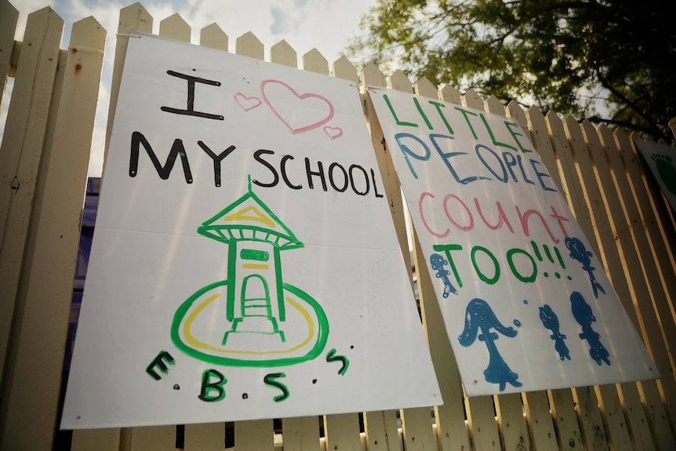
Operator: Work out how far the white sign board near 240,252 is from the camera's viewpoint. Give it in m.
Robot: 1.27 m
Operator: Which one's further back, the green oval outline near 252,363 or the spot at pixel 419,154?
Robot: The spot at pixel 419,154
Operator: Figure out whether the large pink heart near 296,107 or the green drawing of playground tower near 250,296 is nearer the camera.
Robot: The green drawing of playground tower
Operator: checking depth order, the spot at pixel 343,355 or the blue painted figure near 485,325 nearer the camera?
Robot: The spot at pixel 343,355
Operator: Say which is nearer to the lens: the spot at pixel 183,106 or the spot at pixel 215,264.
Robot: The spot at pixel 215,264
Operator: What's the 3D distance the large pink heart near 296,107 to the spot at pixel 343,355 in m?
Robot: 0.87 m
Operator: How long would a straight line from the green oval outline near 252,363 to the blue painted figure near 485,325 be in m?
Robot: 0.74 m
